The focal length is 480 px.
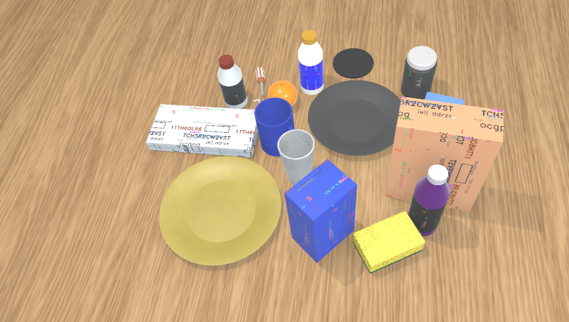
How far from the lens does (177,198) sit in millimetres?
946

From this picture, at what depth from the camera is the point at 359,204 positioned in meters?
0.917

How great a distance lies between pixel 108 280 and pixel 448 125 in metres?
0.643

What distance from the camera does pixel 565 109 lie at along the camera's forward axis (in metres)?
0.998

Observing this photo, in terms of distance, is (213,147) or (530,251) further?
(213,147)

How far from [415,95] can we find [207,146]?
0.450m

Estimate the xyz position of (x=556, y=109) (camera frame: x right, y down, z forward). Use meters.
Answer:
(0.562, -0.107, 1.000)

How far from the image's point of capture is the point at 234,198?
3.095 feet

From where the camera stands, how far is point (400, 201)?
2.993 feet

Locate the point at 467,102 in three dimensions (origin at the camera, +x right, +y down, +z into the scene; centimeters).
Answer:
(38.9, -12.3, 102.9)

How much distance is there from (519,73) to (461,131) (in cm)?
44.4

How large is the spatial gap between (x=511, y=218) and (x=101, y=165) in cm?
81.5

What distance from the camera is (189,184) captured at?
96.3cm

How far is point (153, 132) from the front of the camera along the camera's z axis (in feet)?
3.355

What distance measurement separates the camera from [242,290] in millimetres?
843

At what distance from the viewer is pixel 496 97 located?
3.381ft

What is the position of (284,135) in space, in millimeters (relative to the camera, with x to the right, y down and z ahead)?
(-1, -47, 888)

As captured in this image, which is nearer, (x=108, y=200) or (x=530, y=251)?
(x=530, y=251)

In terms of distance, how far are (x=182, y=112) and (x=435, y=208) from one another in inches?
22.22

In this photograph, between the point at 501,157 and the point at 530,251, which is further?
the point at 501,157

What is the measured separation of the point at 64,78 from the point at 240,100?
46.3 cm
